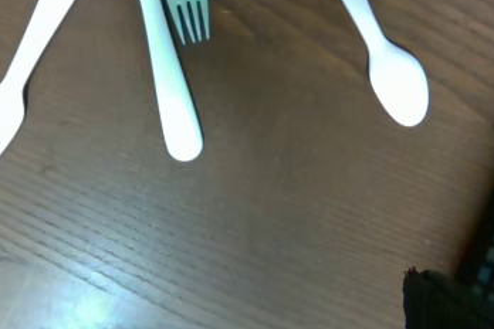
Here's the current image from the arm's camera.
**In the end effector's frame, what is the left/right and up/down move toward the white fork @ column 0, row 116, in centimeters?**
11.4 left, then 4.4 down

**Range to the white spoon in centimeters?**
28.6

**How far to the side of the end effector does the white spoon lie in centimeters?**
13.3 right

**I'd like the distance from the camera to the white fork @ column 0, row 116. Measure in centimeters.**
28.4

